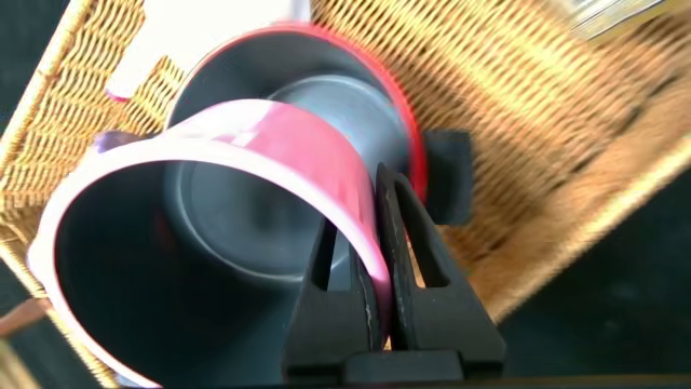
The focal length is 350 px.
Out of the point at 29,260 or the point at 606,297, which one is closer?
the point at 606,297

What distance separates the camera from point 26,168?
0.264 meters

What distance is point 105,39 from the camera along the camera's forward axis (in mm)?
241

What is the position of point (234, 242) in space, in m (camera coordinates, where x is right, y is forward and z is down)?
(-0.036, 0.121, 0.017)

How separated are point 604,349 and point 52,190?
419mm

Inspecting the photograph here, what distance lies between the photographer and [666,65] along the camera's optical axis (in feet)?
0.577

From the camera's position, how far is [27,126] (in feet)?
0.801

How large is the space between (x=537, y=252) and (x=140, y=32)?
0.275 m

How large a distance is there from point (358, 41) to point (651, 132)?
16.1 centimetres

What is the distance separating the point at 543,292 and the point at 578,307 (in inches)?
0.77

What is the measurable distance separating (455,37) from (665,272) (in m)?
0.175

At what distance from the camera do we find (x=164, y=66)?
0.877ft

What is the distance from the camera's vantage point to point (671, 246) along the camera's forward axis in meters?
0.185

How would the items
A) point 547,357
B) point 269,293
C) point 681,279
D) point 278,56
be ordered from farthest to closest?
point 547,357
point 681,279
point 278,56
point 269,293

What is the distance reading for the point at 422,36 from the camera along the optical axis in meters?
0.210

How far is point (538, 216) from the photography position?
19.4 centimetres

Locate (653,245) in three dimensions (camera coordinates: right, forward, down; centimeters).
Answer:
(17.2, 18.8, 2.9)

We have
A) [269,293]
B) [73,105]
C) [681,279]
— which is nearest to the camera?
[269,293]

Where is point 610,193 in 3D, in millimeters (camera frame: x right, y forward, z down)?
(115, 147, 0)

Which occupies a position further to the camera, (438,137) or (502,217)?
(502,217)

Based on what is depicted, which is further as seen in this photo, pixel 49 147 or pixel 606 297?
pixel 49 147

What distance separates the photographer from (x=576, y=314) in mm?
204

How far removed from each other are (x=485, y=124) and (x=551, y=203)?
57 mm
